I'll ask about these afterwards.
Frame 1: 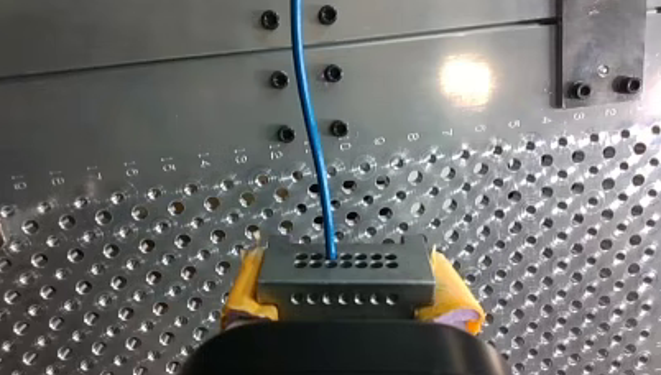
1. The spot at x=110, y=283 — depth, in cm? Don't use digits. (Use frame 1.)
twenty-nine centimetres
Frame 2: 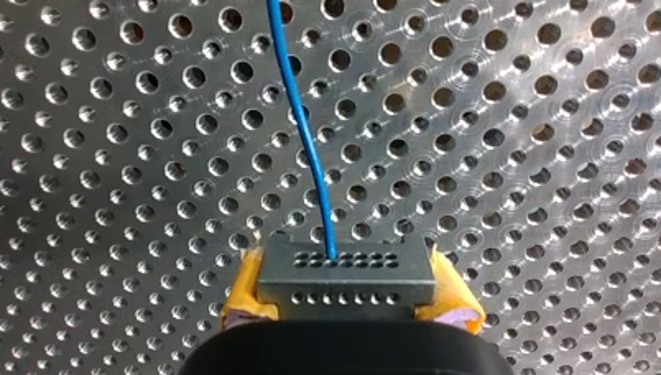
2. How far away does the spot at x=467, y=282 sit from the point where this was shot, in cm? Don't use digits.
twenty-four centimetres
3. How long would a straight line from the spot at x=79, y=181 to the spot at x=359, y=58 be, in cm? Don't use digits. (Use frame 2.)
fourteen centimetres
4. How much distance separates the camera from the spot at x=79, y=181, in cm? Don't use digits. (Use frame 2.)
twenty-three centimetres
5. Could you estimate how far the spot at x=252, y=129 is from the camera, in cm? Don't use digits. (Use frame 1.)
twenty-eight centimetres
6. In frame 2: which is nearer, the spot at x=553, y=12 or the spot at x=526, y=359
the spot at x=553, y=12
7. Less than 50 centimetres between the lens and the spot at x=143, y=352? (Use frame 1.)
yes
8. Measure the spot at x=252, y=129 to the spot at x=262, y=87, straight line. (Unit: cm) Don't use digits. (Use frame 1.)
two centimetres
